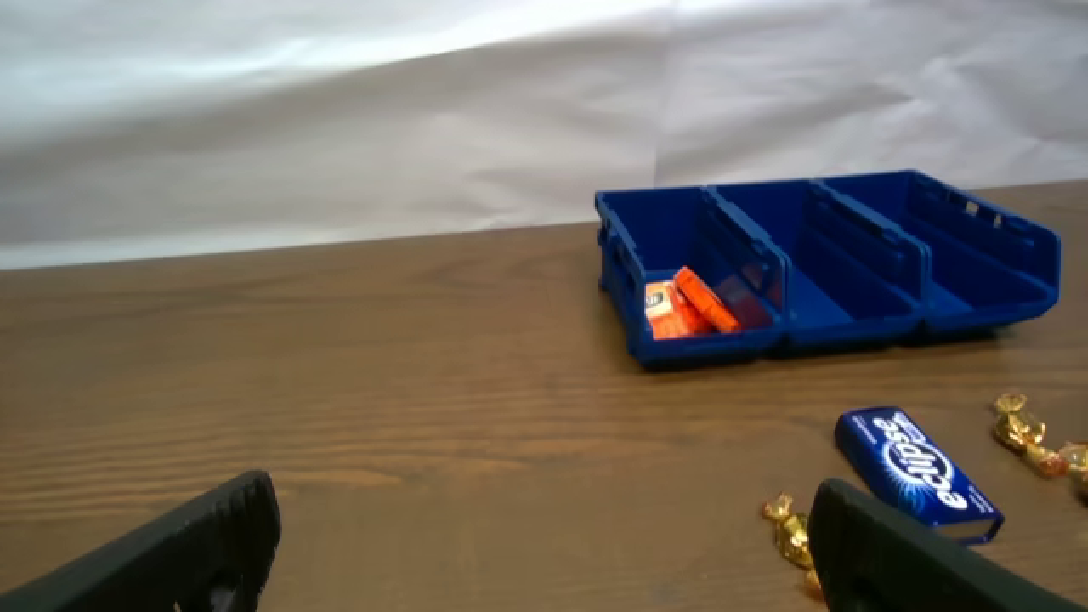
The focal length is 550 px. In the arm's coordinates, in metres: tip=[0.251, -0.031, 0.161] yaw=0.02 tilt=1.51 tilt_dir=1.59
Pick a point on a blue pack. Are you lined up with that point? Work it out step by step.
Blue pack: at (915, 481)
Where the gripper would land, going straight down: below the image
Gap right in the image ≈ 0.182 m
Gap up in the image ≈ 0.140 m
Image right, in the arm's axes = (cos(yaw), sin(yaw)) = (cos(0.02), sin(0.02)) = (1.000, 0.020)
Image up, in the arm's axes = (-sin(yaw), cos(yaw)) = (-0.020, 1.000)
Move = gap right × image right + gap up × image up = 0.182 × (1.000, 0.020) + 0.140 × (-0.020, 1.000) = (0.179, 0.144) m
New position = tip + move = (0.251, -0.031) + (0.179, 0.144) = (0.430, 0.113) m
Distance to move = √(0.179² + 0.144²) = 0.230 m
Lined up (within 0.02 m)? 0.230 ≥ 0.02, so no
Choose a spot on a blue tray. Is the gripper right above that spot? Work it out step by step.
Blue tray: at (859, 260)
Where the gripper would land, going straight down: below the image
Gap right in the image ≈ 0.232 m
Gap up in the image ≈ 0.339 m
Image right, in the arm's axes = (cos(yaw), sin(yaw)) = (cos(0.02), sin(0.02)) = (1.000, 0.020)
Image up, in the arm's axes = (-sin(yaw), cos(yaw)) = (-0.020, 1.000)
Move = gap right × image right + gap up × image up = 0.232 × (1.000, 0.020) + 0.339 × (-0.020, 1.000) = (0.225, 0.344) m
New position = tip + move = (0.251, -0.031) + (0.225, 0.344) = (0.476, 0.313) m
Distance to move = √(0.225² + 0.344²) = 0.411 m
Lined up (within 0.02 m)? 0.411 ≥ 0.02, so no
